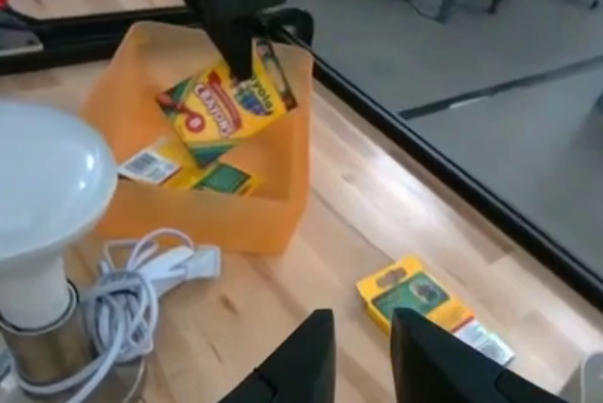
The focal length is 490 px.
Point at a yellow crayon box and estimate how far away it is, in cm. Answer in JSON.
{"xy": [400, 286], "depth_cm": 39.9}
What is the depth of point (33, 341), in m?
0.242
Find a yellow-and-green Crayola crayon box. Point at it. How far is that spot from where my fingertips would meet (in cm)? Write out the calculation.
Where the fingertips would meet: at (374, 334), depth ≈ 10.9 cm
Yellow-and-green Crayola crayon box: at (219, 109), depth ≈ 43.6 cm
Forward = object depth − fingertip depth = 43.6 − 10.9 = 32.7 cm
Right of the fingertips ≈ -10.5 cm
Down from the fingertips ≈ -14.3 cm
Total distance = √(forward² + right² + down²) = √(32.7² + (-10.5)² + (-14.3)²) = 37.2 cm
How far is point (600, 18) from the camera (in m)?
3.846
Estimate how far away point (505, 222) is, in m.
0.486
